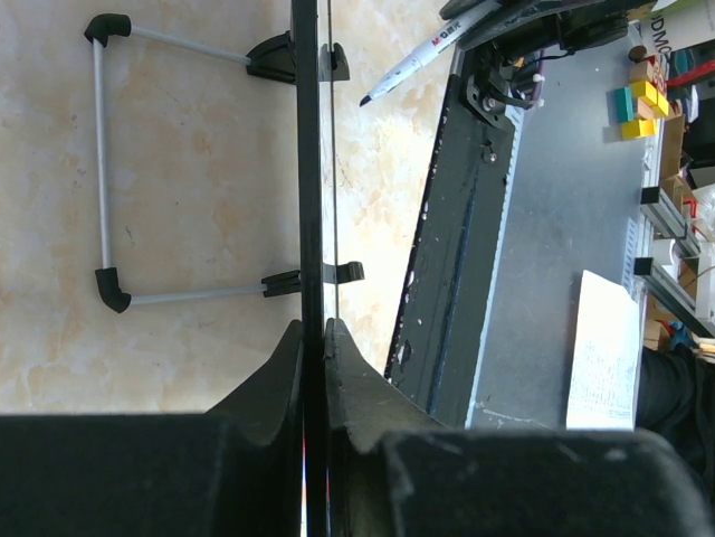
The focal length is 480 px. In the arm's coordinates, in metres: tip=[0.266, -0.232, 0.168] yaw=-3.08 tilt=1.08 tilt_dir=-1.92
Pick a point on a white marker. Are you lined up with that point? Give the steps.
White marker: pixel (458, 25)
Where the gripper would land if lowered straight down: (150, 318)
Gap right in the picture ~ 0.094 m
Gap up in the picture ~ 0.140 m
Picture right, in the arm's axes = (cos(yaw), sin(yaw)) = (cos(-3.08), sin(-3.08)) = (-0.998, -0.062)
Picture up, in the arm's axes = (-sin(yaw), cos(yaw)) = (0.062, -0.998)
Move = gap right * picture right + gap up * picture up = 0.094 * (-0.998, -0.062) + 0.140 * (0.062, -0.998) = (-0.085, -0.146) m
Target = tip + move = (0.266, -0.232) + (-0.085, -0.146) = (0.181, -0.378) m
Length of the move = sqrt((-0.085)**2 + (-0.146)**2) = 0.169 m
Lined up (within 0.02 m)? 0.169 >= 0.02, so no
